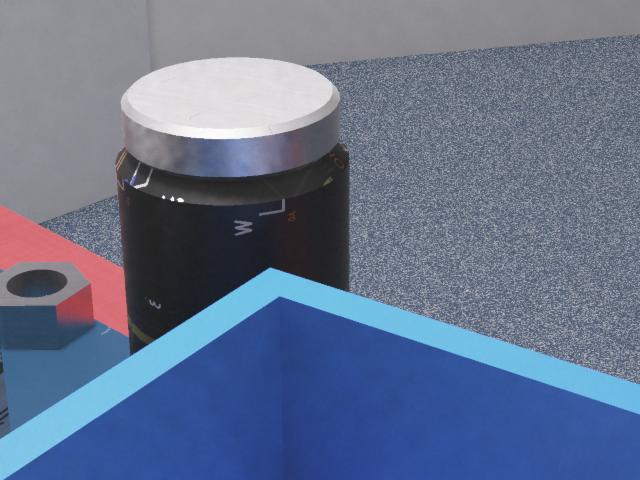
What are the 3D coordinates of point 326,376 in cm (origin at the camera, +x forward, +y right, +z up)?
(36.8, 0.2, -3.4)

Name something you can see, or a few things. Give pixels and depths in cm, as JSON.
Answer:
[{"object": "nut", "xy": [44, 305], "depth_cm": 48.5}]

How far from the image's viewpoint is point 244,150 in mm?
385

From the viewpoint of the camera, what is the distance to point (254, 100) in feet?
1.321

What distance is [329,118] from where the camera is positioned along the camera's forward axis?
1.309ft

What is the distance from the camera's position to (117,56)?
2.787m

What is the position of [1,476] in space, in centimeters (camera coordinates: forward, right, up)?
(29.8, -6.5, -4.8)

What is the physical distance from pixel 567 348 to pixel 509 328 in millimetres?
108

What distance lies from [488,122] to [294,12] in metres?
0.597

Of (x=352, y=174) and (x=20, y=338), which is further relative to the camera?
(x=352, y=174)

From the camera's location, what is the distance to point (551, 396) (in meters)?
0.329

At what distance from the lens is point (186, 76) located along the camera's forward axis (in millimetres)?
421

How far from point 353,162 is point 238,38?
63.6 cm

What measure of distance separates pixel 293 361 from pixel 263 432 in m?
0.021

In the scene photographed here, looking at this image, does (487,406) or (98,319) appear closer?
(487,406)

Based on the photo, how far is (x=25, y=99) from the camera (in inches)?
104.91

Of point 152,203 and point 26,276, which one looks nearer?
point 152,203

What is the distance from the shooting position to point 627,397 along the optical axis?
0.323 meters
